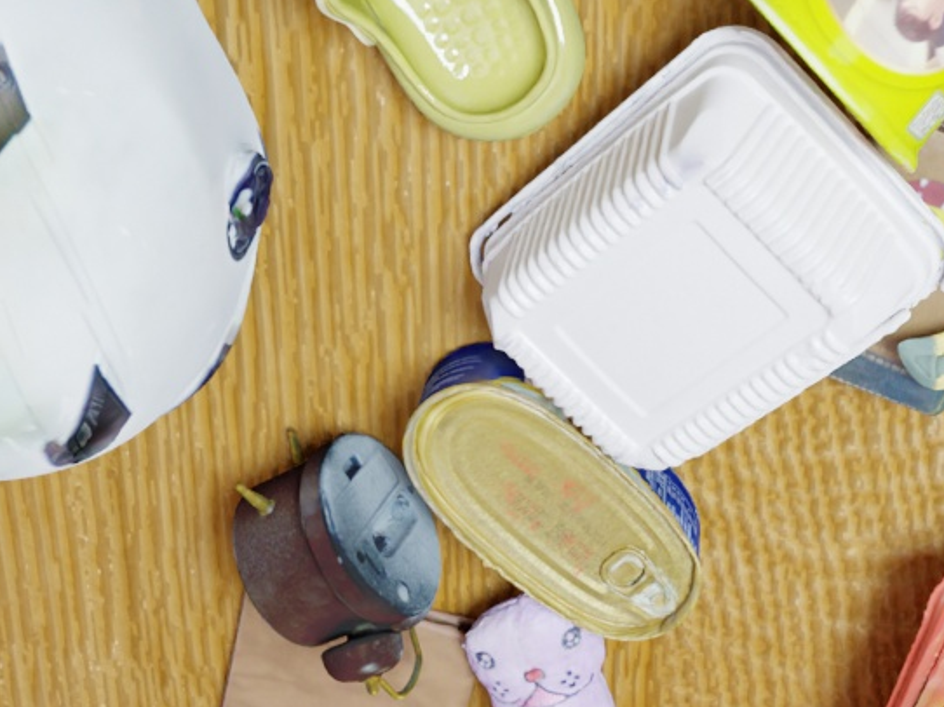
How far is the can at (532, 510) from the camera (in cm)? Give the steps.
Edge pixels: (415, 408), (690, 602)
True size ≈ 14.5 cm
Size in pixels = √((690 − 415)² + (602 − 408)²) = 337 px
Focal length ≈ 1600 px
Distance = focal length × true size ÷ size in pixels = 1600 × 14.5 ÷ 337 = 68.8 cm
